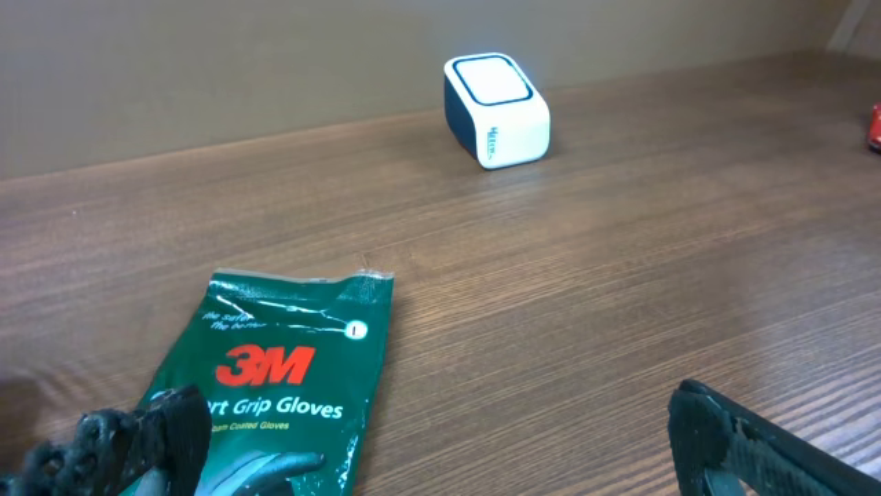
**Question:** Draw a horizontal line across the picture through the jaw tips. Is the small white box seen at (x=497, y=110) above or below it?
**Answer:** above

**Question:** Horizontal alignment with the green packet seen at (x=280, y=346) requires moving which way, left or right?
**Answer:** left

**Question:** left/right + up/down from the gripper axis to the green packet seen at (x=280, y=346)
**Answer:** 10 cm to the left and 11 cm down

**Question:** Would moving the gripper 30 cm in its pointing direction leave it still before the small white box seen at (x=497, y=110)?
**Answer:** yes

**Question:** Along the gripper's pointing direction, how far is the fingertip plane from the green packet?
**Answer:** approximately 15 cm

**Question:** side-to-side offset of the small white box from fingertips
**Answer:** 6 cm to the right

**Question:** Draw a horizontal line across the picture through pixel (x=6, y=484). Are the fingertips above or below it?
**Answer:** above

